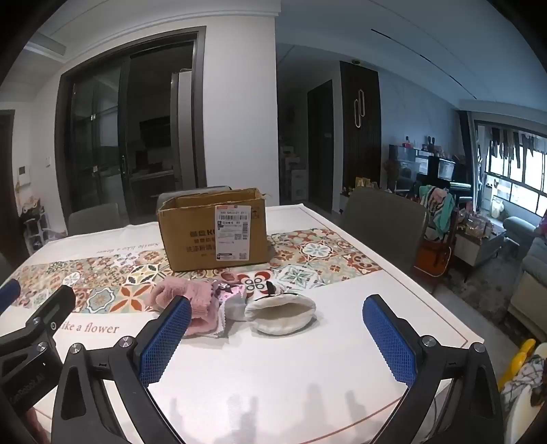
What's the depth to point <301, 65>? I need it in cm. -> Roughly 230.0 cm from the viewpoint.
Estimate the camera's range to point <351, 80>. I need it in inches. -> Roughly 83.8 in.
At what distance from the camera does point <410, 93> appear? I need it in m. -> 2.349 m or so.
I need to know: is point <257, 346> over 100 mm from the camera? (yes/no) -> Yes
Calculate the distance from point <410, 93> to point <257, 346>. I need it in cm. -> Somewhere around 395.5 cm.
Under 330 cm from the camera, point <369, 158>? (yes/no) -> Yes
